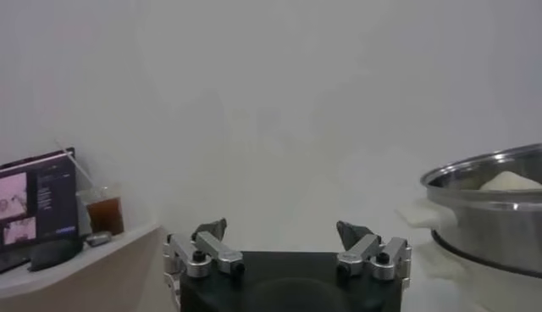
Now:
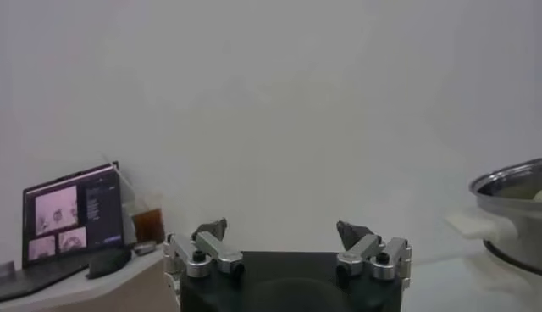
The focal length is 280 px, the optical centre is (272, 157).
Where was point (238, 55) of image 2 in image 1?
[206, 41]
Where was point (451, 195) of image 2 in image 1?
[410, 189]
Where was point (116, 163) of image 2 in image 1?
[71, 149]
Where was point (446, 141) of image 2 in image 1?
[407, 137]
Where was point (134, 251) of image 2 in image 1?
[86, 242]
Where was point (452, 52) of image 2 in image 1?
[416, 50]
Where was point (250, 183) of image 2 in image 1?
[214, 174]
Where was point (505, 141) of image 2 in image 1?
[460, 138]
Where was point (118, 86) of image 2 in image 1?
[77, 68]
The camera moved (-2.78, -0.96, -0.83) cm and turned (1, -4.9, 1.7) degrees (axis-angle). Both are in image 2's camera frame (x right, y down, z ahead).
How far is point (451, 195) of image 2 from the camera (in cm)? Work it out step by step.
In image 1: (410, 189)
Lens distortion: small
Corrected for the turn = (410, 189) rotated by (-1, 4.9, -1.7) degrees = (443, 191)
Disparity in x = 443 - 451 = -8 px, too small to triangulate
Depth: about 65.5 cm
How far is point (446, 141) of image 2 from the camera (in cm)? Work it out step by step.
In image 1: (407, 137)
Lens distortion: small
Corrected for the turn = (407, 137) rotated by (-1, 4.9, -1.7) degrees = (437, 137)
Disparity in x = 437 - 446 = -9 px, too small to triangulate
Depth: about 65.4 cm
